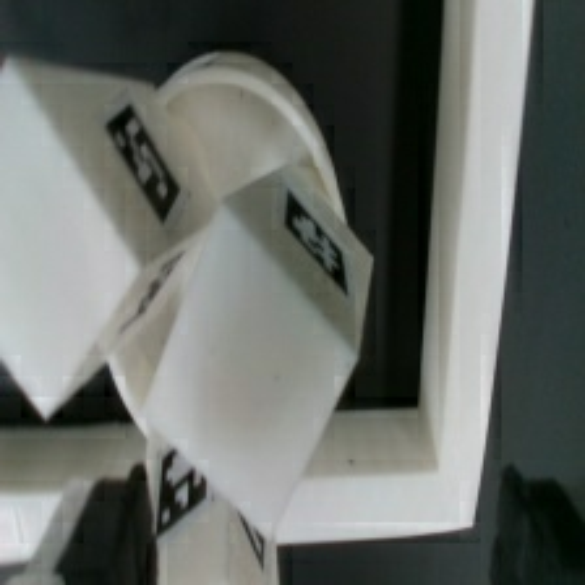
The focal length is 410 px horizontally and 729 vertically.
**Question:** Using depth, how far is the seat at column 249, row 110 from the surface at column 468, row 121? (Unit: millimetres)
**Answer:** Approx. 84 mm

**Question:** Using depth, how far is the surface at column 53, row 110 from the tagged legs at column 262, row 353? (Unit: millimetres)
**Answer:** Approx. 54 mm

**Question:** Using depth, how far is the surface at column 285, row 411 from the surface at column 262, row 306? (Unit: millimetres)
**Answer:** Approx. 15 mm

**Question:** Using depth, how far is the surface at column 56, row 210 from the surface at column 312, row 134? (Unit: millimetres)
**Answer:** Approx. 88 mm

